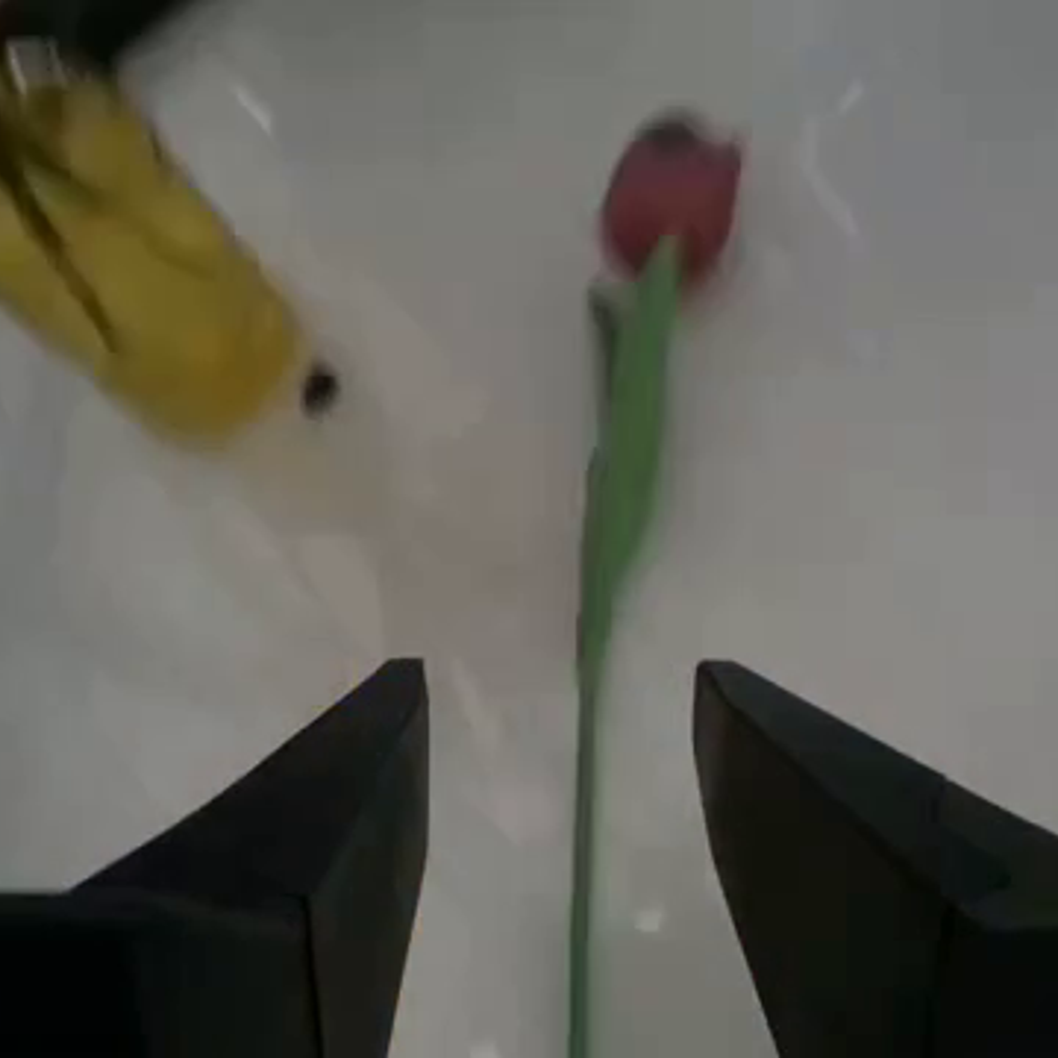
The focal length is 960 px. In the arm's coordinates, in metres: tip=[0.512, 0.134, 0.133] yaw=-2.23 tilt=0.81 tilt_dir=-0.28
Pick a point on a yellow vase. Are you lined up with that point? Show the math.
Yellow vase: at (113, 263)
Where the gripper would land, going straight down: (722, 806)
Gap right in the picture ≈ -0.131 m
Gap up in the picture ≈ 0.131 m
Picture right, in the arm's axes = (cos(yaw), sin(yaw)) = (cos(-2.23), sin(-2.23)) = (-0.612, -0.790)
Picture up, in the arm's axes = (-sin(yaw), cos(yaw)) = (0.790, -0.612)
Move = gap right × picture right + gap up × picture up = -0.131 × (-0.612, -0.790) + 0.131 × (0.790, -0.612) = (0.184, 0.023) m
Goal = tip + move = (0.512, 0.134) + (0.184, 0.023) = (0.696, 0.157) m
Length of the move = √(0.184² + 0.023²) = 0.185 m
Lined up (within 0.02 m)? 0.185 ≥ 0.02, so no
